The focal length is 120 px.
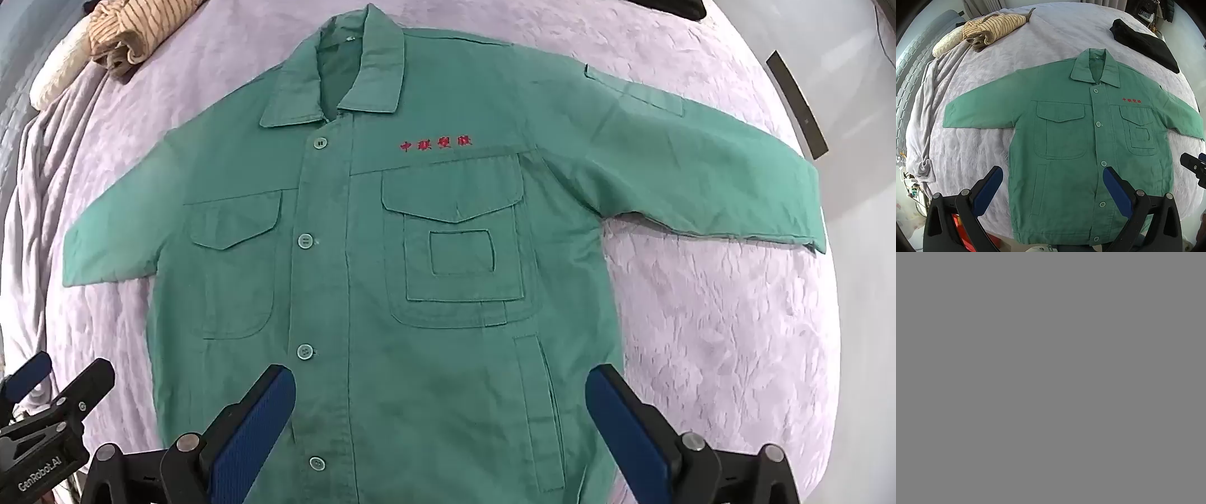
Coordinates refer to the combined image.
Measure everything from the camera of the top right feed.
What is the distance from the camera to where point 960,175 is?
326 mm

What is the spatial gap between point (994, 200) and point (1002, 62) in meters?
0.54

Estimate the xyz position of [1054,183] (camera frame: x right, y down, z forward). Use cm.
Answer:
(1.0, 13.5, 29.0)

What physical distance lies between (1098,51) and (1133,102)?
0.24 metres

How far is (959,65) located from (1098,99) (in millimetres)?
785

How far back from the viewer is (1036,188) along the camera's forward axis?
0.956 feet

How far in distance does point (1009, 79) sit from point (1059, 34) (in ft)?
1.07

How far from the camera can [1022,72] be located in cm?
39.6

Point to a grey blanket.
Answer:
(929, 120)

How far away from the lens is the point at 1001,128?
35.5 cm

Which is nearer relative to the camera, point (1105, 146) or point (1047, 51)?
point (1105, 146)

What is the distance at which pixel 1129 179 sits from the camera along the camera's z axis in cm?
26.1

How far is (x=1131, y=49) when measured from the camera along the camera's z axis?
1.220 feet

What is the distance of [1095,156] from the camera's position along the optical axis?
29.5cm

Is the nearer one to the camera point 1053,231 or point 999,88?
point 1053,231

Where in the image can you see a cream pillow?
(946,44)

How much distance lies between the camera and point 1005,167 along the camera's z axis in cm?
32.0

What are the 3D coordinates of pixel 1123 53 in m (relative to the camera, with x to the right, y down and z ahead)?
(0.314, -0.338, 0.360)

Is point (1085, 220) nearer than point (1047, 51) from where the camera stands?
Yes
